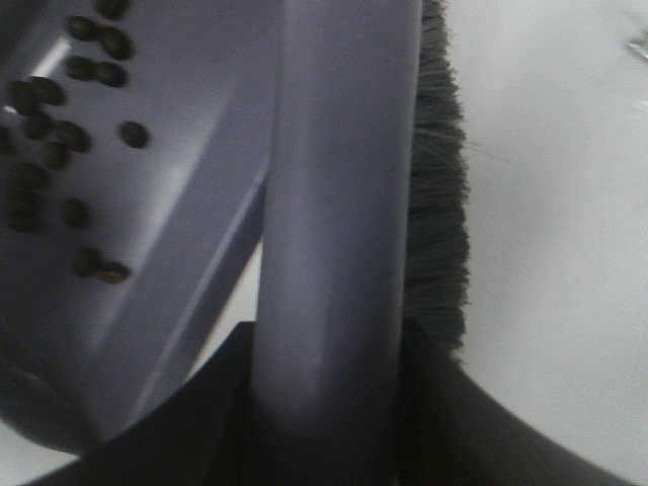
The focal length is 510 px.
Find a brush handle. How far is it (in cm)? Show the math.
Location: (327, 338)
Opposite edges: (264, 238), (404, 246)
Size in the image = sqrt((404 - 264)**2 + (246 - 238)**2) = 140 px
Physical size ~ 2.7 cm
Distance = focal length * physical size / size in the image = 510 * 2.7 / 140 = 9.8 cm
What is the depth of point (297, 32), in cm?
10.0
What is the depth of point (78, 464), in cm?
6.4
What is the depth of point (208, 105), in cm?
18.6
